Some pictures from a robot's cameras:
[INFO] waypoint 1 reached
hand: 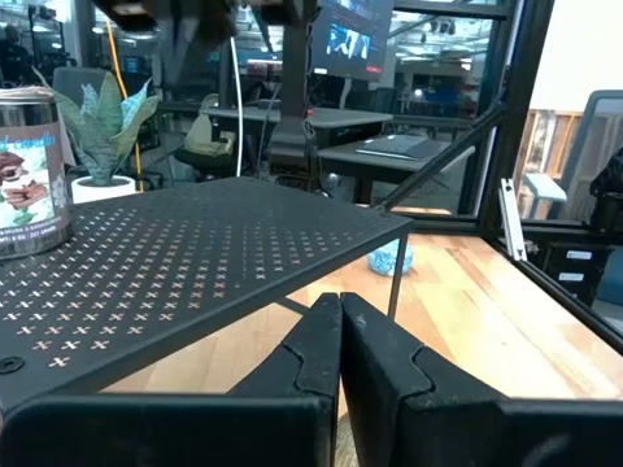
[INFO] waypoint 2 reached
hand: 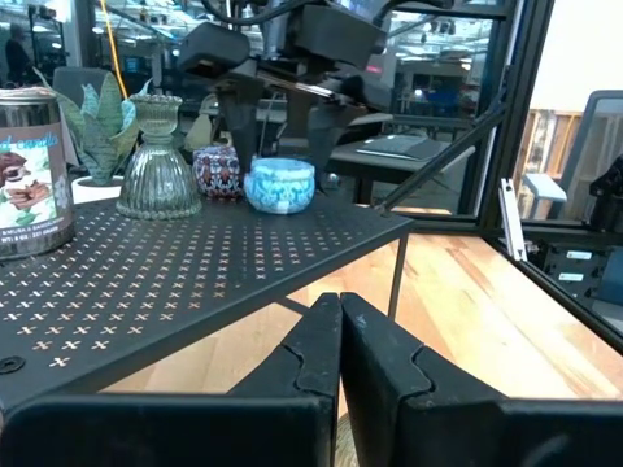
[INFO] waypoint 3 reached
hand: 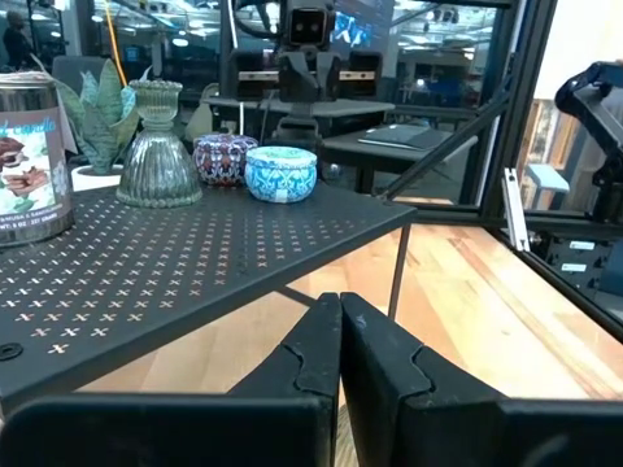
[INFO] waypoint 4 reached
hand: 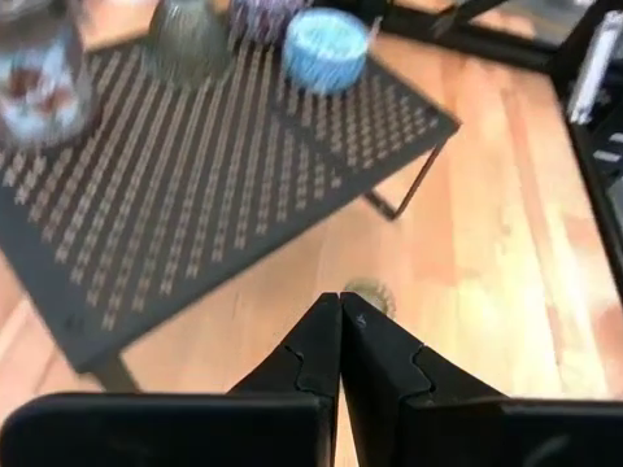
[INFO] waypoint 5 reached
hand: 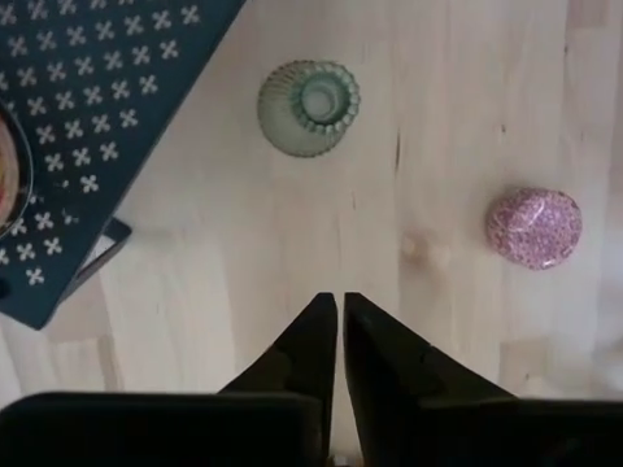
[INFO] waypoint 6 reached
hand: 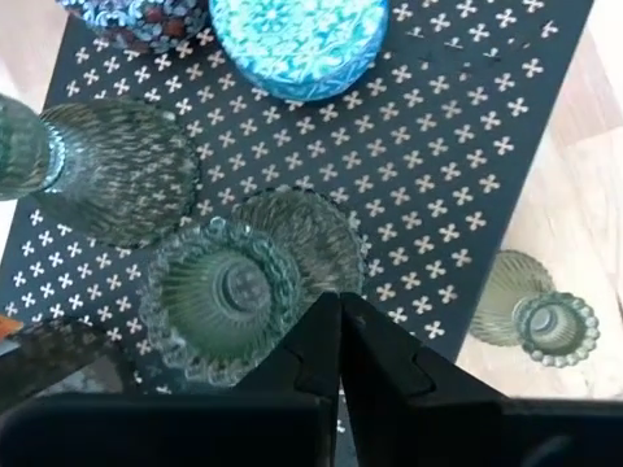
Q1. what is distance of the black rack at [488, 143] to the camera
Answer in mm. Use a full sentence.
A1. From the lens, the black rack at [488, 143] is about 173 millimetres away.

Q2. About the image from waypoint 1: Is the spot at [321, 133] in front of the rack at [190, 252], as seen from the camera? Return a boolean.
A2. False

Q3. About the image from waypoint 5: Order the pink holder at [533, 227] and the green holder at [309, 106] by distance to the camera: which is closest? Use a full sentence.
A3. Of the green holder at [309, 106] and the pink holder at [533, 227], the one nearer the lens is the green holder.

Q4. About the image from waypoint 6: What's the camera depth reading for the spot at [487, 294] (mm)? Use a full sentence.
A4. The range from the camera to the spot at [487, 294] is 285 millimetres.

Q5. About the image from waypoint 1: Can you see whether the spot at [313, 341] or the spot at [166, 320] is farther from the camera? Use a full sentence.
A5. Checking the spot at [313, 341] against the spot at [166, 320], the farther from the camera turns out to be the spot at [166, 320].

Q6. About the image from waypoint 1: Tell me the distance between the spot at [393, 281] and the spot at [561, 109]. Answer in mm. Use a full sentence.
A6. The spot at [393, 281] and the spot at [561, 109] are 3211 millimetres apart.

